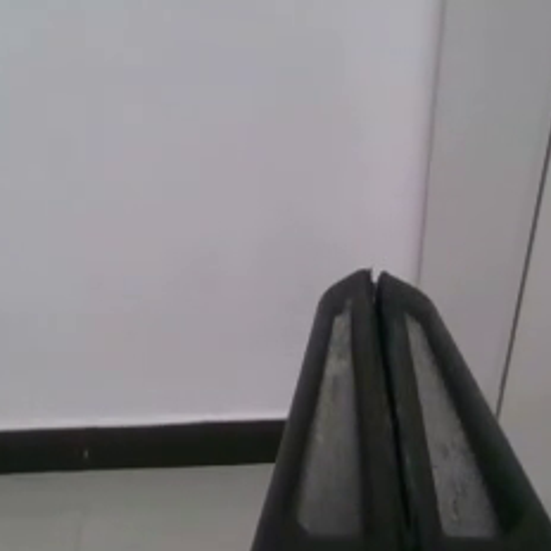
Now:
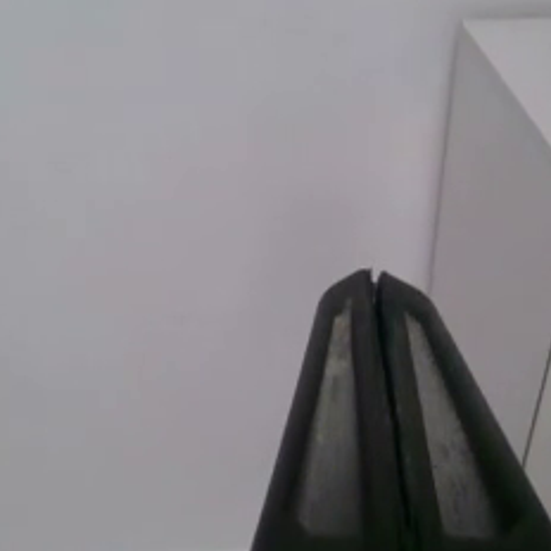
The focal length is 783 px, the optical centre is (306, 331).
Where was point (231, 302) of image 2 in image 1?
[220, 88]
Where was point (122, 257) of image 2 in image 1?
[100, 27]
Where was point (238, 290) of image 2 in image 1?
[227, 73]
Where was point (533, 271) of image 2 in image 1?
out of view
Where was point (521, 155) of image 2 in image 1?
out of view
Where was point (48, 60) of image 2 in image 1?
out of view
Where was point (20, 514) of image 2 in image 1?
out of view
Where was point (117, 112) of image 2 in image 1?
out of view
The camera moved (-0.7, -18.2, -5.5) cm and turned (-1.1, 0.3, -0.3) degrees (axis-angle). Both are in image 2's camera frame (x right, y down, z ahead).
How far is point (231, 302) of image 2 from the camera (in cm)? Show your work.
Same point in image 1: (220, 88)
Lens distortion: small
Without the rotation = (220, 88) rotated by (1.1, -0.3, 0.3) degrees = (217, 71)
Disparity in y = 71 - 302 = -231 px
Pixels from centre = 71 - 331 = -260 px
Depth = (focal length × move down - pixels from centre × move ahead) / disparity = (783 × (-18.2) - (-260) × (-5.5)) / (-231) = (-14250.6 - 1430) / (-231) = -15680.6 / (-231) = 67.9 cm
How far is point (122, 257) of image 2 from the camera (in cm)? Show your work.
Same point in image 1: (100, 27)
Lens distortion: small
Without the rotation = (100, 27) rotated by (1.1, -0.3, 0.3) degrees = (96, 8)
Disparity in y = 8 - 257 = -249 px
Pixels from centre = 8 - 331 = -323 px
Depth = (focal length × move down - pixels from centre × move ahead) / disparity = (783 × (-18.2) - (-323) × (-5.5)) / (-249) = (-14250.6 - 1776.5) / (-249) = -16027.1 / (-249) = 64.4 cm
